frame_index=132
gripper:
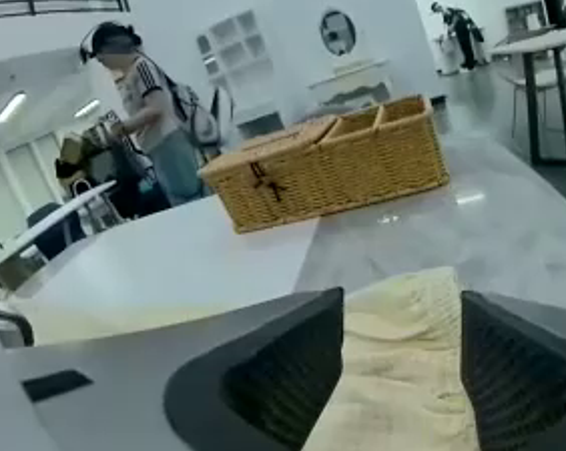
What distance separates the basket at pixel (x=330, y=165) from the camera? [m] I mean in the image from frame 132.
The depth is 0.35 m.

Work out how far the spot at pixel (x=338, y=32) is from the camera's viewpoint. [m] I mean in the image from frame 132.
Somewhere near 3.20 m.

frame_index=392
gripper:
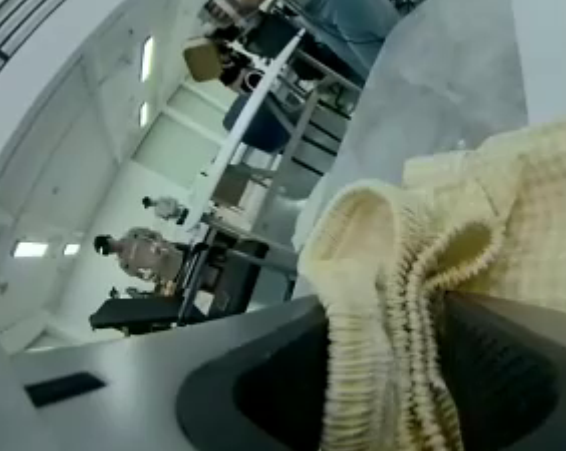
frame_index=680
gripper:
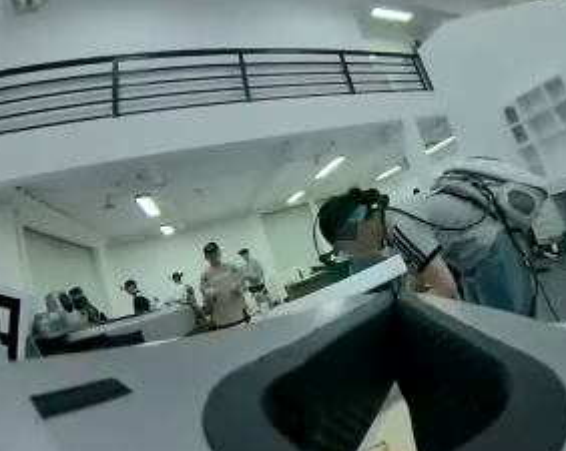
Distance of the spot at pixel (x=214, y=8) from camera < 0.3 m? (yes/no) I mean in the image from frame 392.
No

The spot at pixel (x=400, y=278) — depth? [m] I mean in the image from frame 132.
0.23 m from the camera.

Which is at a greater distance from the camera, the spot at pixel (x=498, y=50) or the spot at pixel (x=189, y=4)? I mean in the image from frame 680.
the spot at pixel (x=189, y=4)

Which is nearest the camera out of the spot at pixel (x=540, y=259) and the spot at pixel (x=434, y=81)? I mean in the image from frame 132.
The spot at pixel (x=540, y=259) is the nearer one.

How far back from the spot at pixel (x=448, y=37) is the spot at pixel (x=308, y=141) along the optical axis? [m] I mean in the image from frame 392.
I'd say 1.61 m.

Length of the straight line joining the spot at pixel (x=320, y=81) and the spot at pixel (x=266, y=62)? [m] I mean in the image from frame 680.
0.81 m or so.

